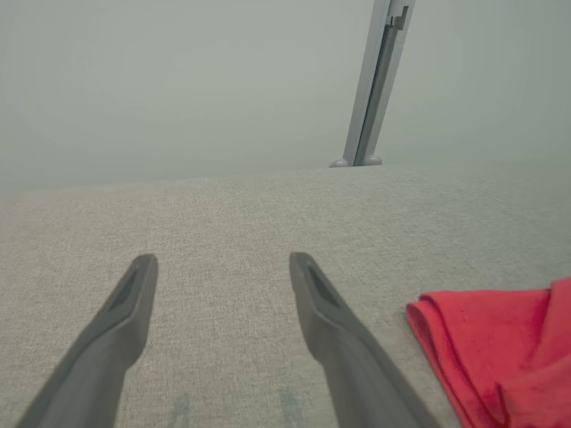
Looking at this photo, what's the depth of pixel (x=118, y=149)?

0.549 m

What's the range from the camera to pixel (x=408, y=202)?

0.310 m

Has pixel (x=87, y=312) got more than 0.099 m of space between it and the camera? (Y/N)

Y

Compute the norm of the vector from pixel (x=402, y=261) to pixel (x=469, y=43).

0.591 m

